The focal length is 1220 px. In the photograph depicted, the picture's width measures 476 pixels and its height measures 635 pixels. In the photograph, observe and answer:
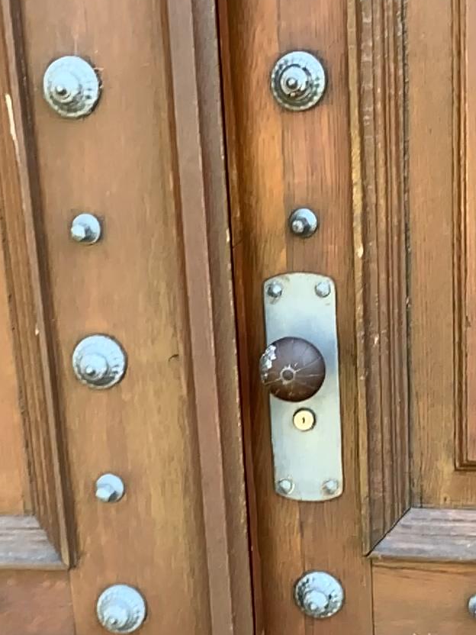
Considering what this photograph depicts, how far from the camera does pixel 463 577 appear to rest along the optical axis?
1.41m

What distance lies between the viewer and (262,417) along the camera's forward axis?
1436 millimetres

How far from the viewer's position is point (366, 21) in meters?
1.31

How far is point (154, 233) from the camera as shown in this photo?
4.39 feet

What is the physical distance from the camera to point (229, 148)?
53.0 inches

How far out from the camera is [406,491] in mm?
1420

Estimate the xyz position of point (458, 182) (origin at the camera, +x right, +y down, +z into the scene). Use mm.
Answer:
(240, -147, 1337)

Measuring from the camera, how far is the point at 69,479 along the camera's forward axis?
1.44 metres

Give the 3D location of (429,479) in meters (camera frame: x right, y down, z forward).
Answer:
(0.22, 0.19, 1.42)

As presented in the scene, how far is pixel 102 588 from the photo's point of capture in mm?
1450

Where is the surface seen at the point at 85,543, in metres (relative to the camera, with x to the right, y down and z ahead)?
(-0.18, 0.27, 1.45)

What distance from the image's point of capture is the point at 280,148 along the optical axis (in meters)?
1.37
